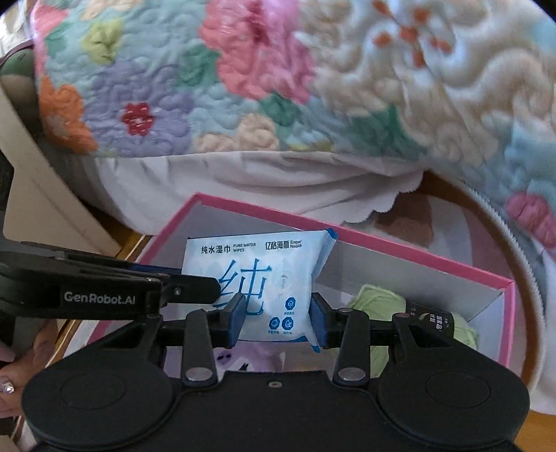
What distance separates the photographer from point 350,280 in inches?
8.64

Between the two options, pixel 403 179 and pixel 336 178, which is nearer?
pixel 403 179

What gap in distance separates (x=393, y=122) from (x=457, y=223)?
0.395ft

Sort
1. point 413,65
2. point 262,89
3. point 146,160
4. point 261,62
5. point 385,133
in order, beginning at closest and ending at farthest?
1. point 413,65
2. point 385,133
3. point 261,62
4. point 262,89
5. point 146,160

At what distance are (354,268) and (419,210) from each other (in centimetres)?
10.9

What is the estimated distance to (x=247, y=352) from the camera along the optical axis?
0.206 meters

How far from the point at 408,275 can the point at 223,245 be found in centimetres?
13.1

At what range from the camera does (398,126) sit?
134mm

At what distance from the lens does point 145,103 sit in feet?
0.767

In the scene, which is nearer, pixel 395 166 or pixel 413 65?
pixel 413 65

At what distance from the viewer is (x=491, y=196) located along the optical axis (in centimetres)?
11.9

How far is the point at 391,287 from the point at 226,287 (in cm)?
12.8

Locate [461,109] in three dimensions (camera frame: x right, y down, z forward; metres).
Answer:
(0.087, -0.062, 0.088)

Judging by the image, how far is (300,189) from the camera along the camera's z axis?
0.280 metres

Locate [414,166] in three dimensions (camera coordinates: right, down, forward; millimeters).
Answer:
(104, -55, 171)

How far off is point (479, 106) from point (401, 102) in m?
0.047

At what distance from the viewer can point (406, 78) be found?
0.098 metres

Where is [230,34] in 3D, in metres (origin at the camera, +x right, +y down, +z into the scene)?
(-0.042, -0.185, 0.177)

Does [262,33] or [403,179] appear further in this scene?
[403,179]

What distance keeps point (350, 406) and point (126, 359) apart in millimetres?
58

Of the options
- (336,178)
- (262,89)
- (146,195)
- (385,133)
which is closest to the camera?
(385,133)

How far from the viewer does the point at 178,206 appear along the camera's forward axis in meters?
0.319

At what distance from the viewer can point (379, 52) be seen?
9.5 centimetres
